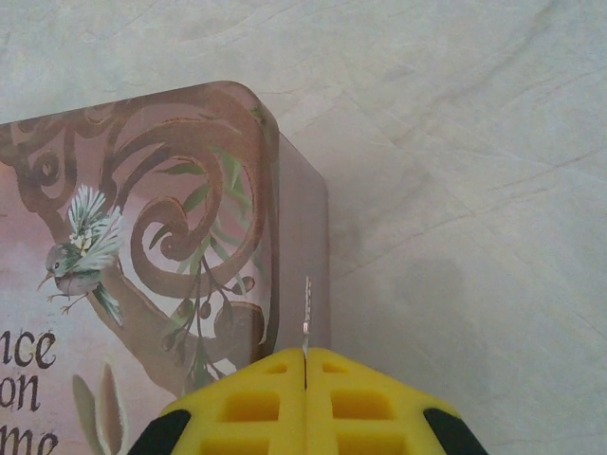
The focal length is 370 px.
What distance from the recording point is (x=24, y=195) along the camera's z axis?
12.7 cm

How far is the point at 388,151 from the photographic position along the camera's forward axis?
0.569ft

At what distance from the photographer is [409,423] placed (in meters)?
0.060

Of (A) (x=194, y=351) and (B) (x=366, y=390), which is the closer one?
(B) (x=366, y=390)

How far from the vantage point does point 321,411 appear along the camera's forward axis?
64 mm

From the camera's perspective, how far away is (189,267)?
108 mm

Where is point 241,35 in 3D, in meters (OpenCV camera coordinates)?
(-0.032, -0.109, 0.208)

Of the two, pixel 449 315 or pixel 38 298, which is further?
pixel 449 315

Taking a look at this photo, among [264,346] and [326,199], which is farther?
[326,199]

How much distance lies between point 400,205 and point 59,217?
0.439 feet

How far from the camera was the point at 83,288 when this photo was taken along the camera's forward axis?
4.60 inches

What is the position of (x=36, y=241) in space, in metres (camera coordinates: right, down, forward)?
(-0.089, 0.004, 0.124)

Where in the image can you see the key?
(306, 315)

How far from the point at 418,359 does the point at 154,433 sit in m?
0.125

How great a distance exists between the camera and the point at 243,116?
112 mm

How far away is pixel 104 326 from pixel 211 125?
6.9 cm

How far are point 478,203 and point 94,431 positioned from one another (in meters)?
0.161

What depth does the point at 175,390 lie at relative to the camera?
10.3cm
